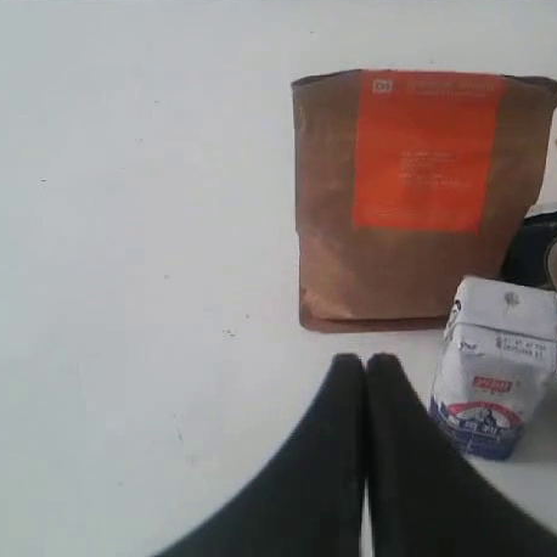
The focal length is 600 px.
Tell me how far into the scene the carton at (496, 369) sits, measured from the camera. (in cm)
25.5 cm.
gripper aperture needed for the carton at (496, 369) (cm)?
4.8 cm.
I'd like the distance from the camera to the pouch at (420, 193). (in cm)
29.7 cm.
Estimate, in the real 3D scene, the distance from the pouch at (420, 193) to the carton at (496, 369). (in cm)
9.2 cm.
